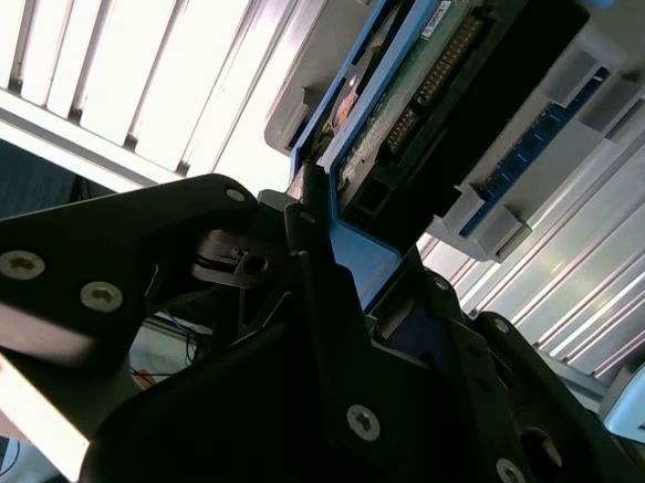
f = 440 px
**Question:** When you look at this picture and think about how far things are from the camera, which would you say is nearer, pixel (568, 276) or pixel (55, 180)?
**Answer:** pixel (568, 276)

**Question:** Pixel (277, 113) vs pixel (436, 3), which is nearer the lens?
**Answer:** pixel (436, 3)

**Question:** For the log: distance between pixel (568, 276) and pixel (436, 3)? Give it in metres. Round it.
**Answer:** 0.32m

